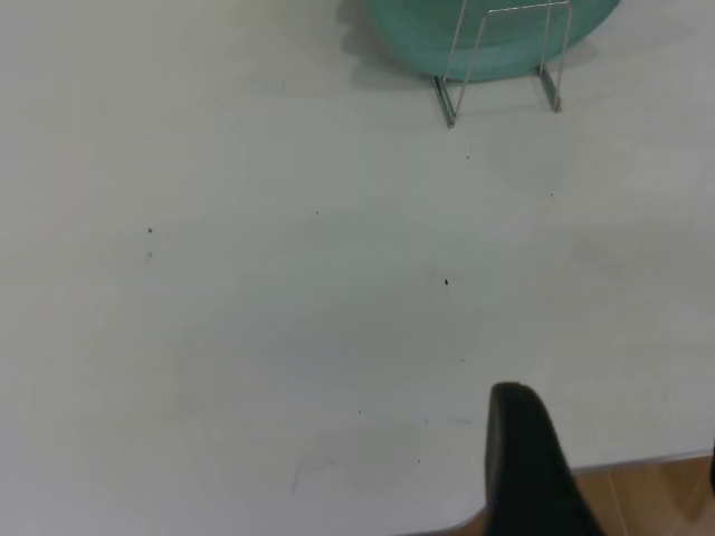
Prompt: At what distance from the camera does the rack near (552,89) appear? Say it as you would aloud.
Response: Fifty-five centimetres

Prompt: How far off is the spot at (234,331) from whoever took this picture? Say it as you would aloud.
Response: Forty-six centimetres

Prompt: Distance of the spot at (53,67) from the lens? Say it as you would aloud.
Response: Fifty-eight centimetres

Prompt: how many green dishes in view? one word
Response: One

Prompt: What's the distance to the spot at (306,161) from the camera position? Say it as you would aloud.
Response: Fifty-three centimetres

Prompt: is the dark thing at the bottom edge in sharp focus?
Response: No, it's blurry.

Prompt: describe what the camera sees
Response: A pale, speckled tabletop with a green rounded dish in a wire stand at the top, a blurry dark gripper finger at the bottom, and a brown wooden surface in the lower right corner.

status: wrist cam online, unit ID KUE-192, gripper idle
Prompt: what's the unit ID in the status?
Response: The unit ID is KUE-192.

